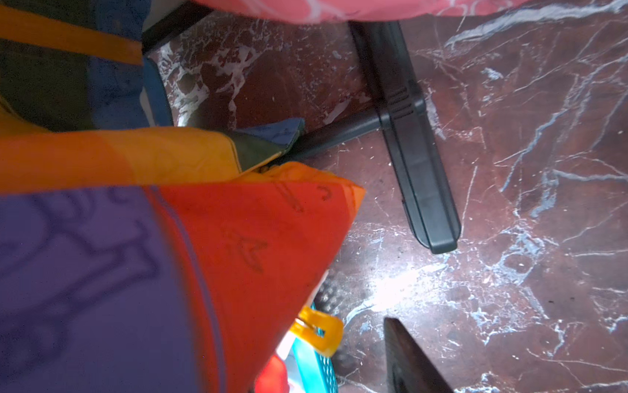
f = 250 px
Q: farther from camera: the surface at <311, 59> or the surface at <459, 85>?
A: surface at <311, 59>
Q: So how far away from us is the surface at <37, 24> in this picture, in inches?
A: 6.4
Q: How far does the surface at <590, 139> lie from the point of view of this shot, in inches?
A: 7.4
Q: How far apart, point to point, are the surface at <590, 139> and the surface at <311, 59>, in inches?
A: 9.5
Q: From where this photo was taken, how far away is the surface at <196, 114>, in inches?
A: 11.5
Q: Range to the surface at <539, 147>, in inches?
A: 7.8
